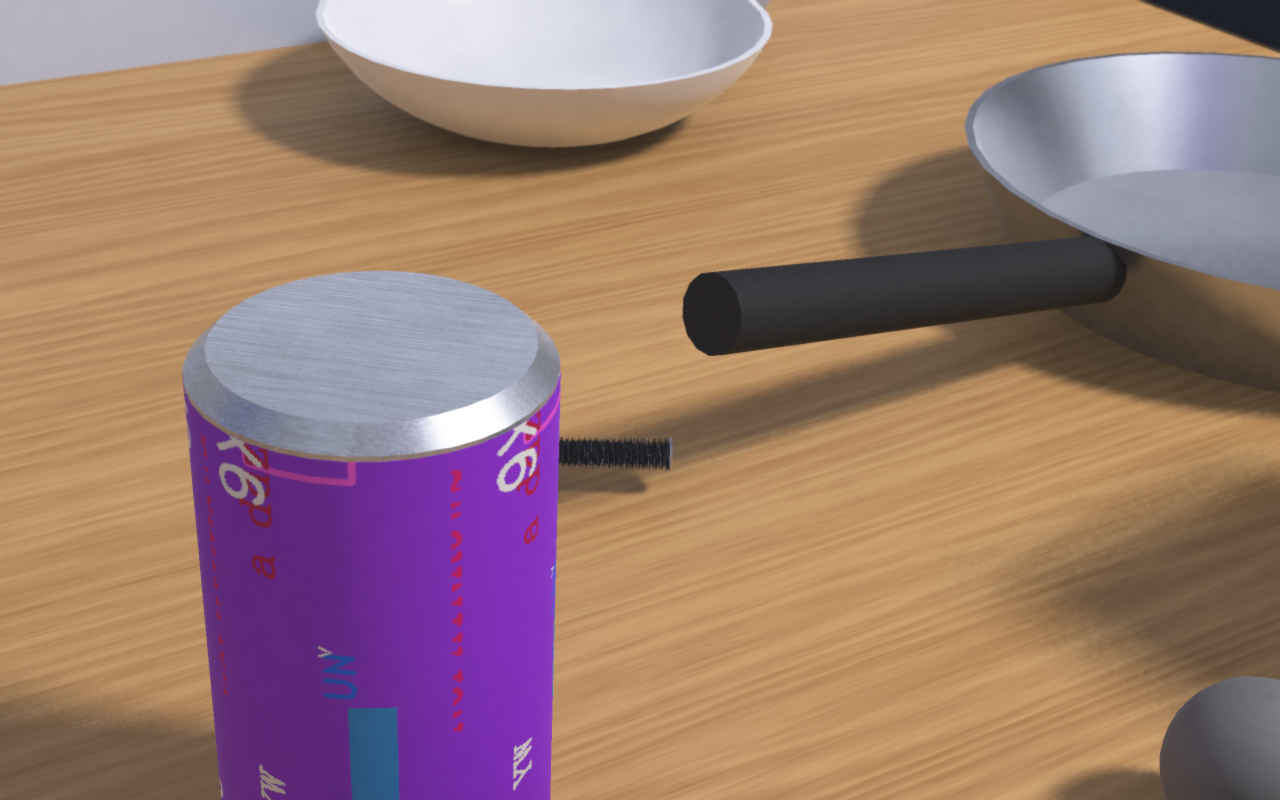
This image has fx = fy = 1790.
more distant: point (187,493) or the bowl at pixel (547,59) = The bowl at pixel (547,59).
more distant: point (182,355) or point (406,57) = Point (406,57).
more distant: point (323,489) or point (957,364) = Point (957,364).
more distant: point (151,48) or point (798,665) = Point (151,48).
point (187,493) to point (182,355) dist = 0.08 m.
spatial distance point (406,57) to the bowl at pixel (547,59) = 0.07 m.
